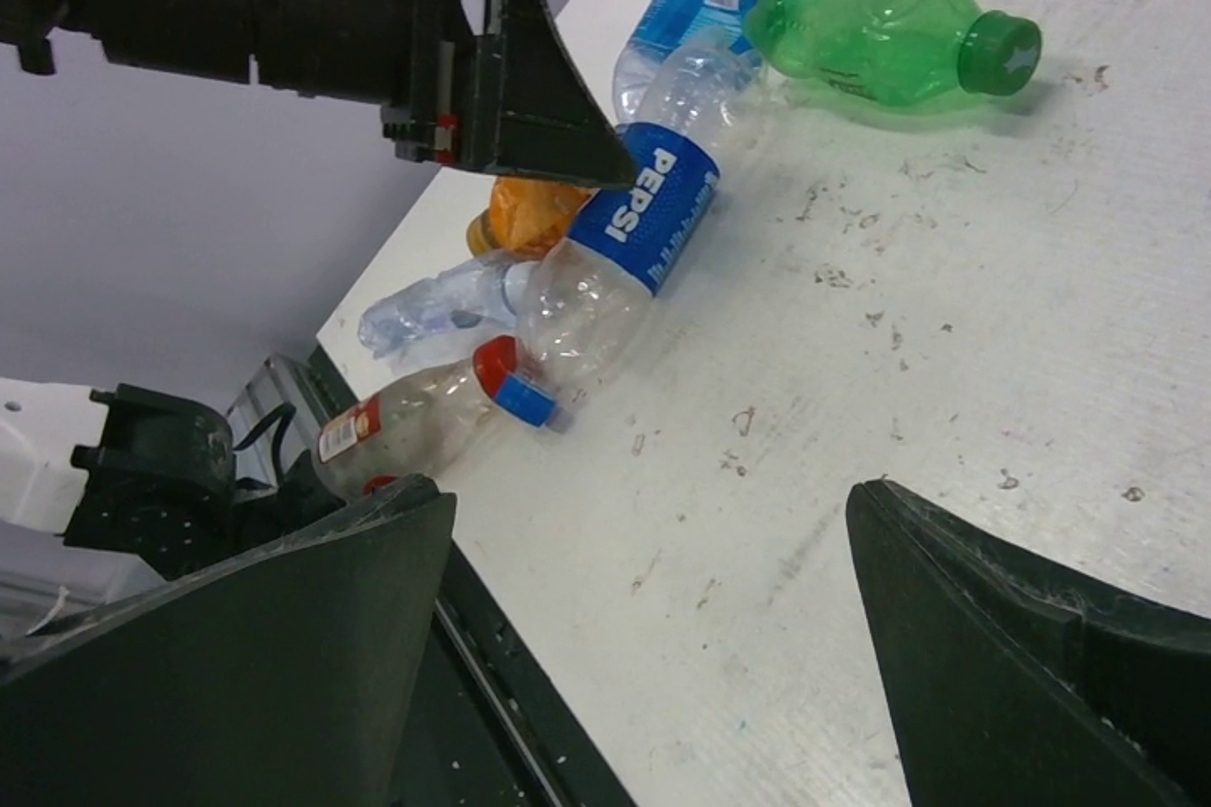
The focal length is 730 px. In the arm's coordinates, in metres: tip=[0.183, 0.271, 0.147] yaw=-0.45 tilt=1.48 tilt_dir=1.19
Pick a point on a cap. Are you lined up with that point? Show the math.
Cap: pixel (1001, 46)
Where the gripper would land, going straight down: (899, 648)
Offset right in the image ≈ 0.097 m
Offset up in the image ≈ 0.215 m
Image right, in the arm's axes = (cos(yaw), sin(yaw)) = (cos(-0.45), sin(-0.45)) = (0.900, -0.435)
Image up, in the arm's axes = (-sin(yaw), cos(yaw)) = (0.435, 0.900)
Move = offset right × image right + offset up × image up = 0.097 × (0.900, -0.435) + 0.215 × (0.435, 0.900) = (0.181, 0.151) m
Goal = tip + move = (0.183, 0.271) + (0.181, 0.151) = (0.364, 0.422) m
Length of the move = √(0.181² + 0.151²) = 0.236 m
Lined up (within 0.02 m)? 0.236 ≥ 0.02, so no
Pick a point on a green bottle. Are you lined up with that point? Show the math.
Green bottle: pixel (892, 51)
Where the gripper would land, going straight down: (899, 648)
Offset right in the image ≈ 0.058 m
Offset up in the image ≈ 0.248 m
Image right, in the arm's axes = (cos(yaw), sin(yaw)) = (cos(-0.45), sin(-0.45)) = (0.900, -0.435)
Image up, in the arm's axes = (-sin(yaw), cos(yaw)) = (0.435, 0.900)
Move = offset right × image right + offset up × image up = 0.058 × (0.900, -0.435) + 0.248 × (0.435, 0.900) = (0.160, 0.198) m
Goal = tip + move = (0.183, 0.271) + (0.160, 0.198) = (0.343, 0.469) m
Length of the move = √(0.160² + 0.198²) = 0.255 m
Lined up (within 0.02 m)? 0.255 ≥ 0.02, so no
